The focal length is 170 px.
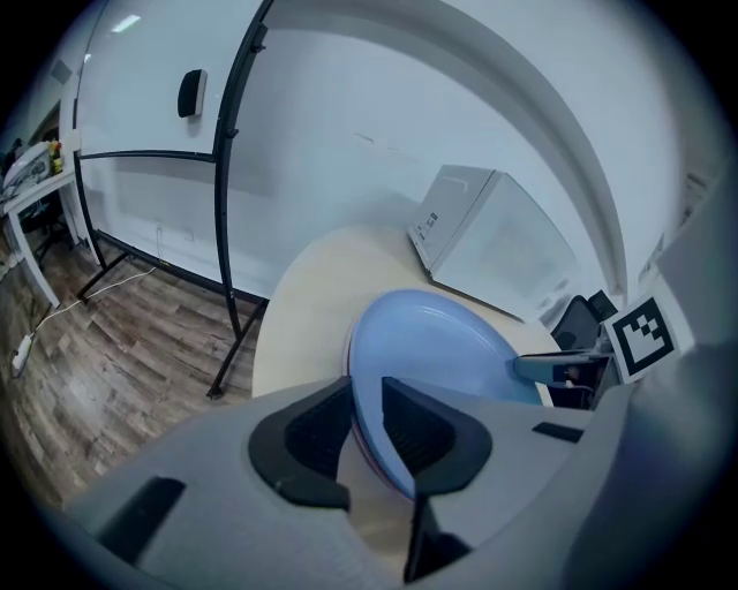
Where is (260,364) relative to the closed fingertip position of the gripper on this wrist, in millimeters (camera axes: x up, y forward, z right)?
(-10, 23, -102)

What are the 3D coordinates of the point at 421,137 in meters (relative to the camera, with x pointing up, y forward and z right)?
(0.530, 0.463, 0.183)

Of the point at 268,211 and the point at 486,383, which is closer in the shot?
the point at 486,383

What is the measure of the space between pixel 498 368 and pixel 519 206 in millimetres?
273

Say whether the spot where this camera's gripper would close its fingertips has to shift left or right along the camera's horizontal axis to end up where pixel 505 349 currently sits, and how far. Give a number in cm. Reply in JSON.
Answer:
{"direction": "right", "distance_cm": 18.8}

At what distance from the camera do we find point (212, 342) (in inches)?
26.84

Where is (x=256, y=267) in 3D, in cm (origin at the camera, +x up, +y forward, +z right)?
(12.9, 80.0, -56.7)

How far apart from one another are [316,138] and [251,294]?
0.852 metres

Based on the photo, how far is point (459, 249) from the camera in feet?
0.982

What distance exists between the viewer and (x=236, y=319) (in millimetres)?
610

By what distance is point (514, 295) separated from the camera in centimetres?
36.6

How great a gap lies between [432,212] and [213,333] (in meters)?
1.096

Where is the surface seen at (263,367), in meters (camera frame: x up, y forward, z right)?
(-0.064, 0.132, -0.091)

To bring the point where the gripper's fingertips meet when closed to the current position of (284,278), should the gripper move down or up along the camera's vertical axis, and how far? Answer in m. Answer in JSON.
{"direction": "up", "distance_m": 0.073}

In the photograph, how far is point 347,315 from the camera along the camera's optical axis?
0.693 ft

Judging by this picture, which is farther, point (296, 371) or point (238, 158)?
point (238, 158)

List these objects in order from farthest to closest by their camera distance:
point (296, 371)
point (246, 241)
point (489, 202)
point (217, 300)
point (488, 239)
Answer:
point (217, 300) > point (246, 241) > point (488, 239) > point (489, 202) > point (296, 371)

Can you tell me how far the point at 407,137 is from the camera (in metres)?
0.467

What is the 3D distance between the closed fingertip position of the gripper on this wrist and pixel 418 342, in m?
0.083

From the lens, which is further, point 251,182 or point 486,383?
point 251,182

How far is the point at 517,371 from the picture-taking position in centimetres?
18.4

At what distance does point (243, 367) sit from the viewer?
2.204ft

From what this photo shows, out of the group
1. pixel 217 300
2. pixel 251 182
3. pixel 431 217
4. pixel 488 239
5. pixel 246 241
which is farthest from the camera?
pixel 217 300

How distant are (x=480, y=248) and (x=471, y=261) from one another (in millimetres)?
31

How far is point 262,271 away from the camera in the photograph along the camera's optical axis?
81.6cm

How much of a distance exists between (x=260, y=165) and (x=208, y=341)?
33.06 inches

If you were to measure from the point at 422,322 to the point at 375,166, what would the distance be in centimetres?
58.9
